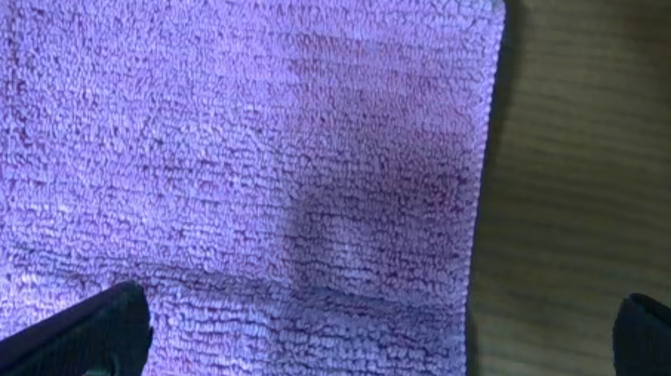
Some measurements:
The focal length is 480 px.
Sideways distance, fingertips to the purple cloth at (203, 59)? (Unit: mm) No need to be exact. Digits only. Positive means right. Answer: -55
What's the vertical misalignment between the gripper heading and the purple cloth at (203, 59), seen in the wrist cam? (Unit: mm) No need to be exact. Digits only. Use signs: + is down. Answer: -35
So how far away from us is the purple cloth at (203, 59) in this picture? (Unit: mm) No need to be exact. Digits only. Answer: 150
